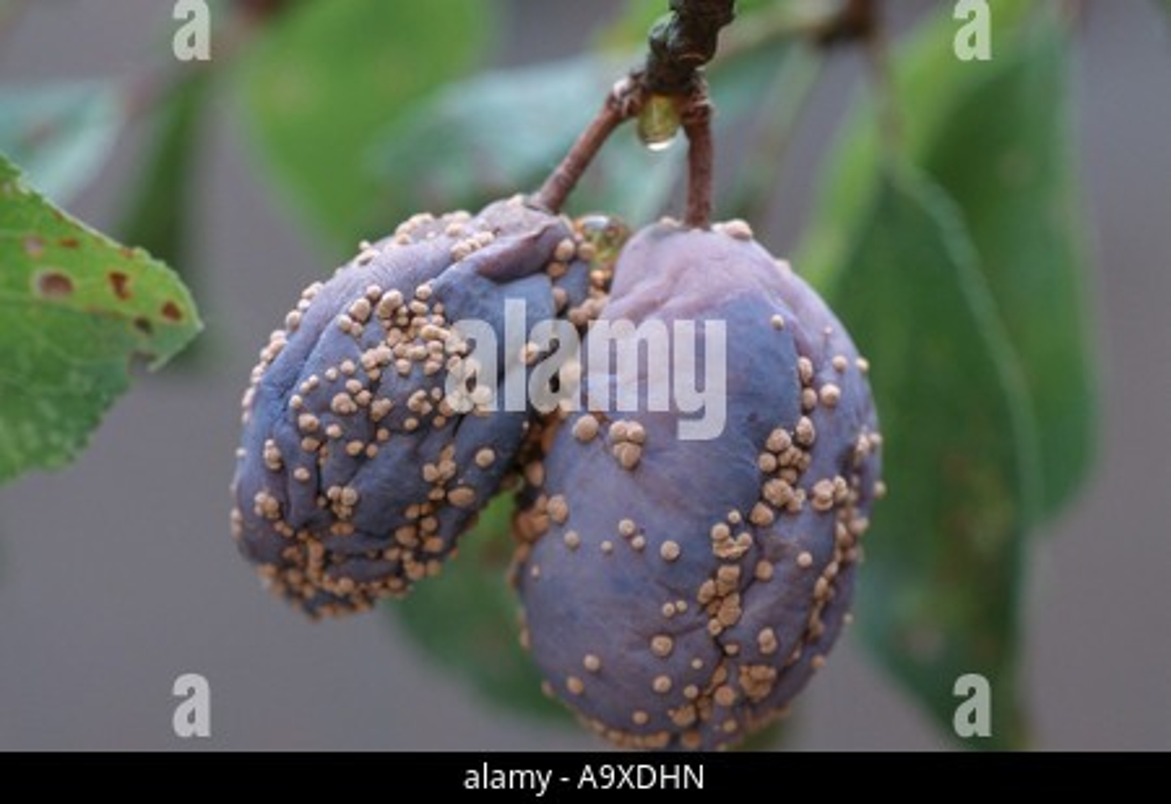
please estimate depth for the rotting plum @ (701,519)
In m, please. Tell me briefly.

The range from the camera to the rotting plum @ (701,519) is 0.164 m.

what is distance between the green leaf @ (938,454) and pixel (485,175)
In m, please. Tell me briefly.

The distance separating the green leaf @ (938,454) and pixel (485,175) is roughly 0.054 m.

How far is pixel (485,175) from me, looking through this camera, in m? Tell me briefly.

The distance from the camera to pixel (485,175) is 0.222 m.

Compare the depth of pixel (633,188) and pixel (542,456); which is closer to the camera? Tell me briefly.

Of pixel (633,188) and pixel (542,456), the shallower in depth is pixel (542,456).

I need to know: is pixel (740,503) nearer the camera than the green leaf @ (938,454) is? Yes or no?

Yes.

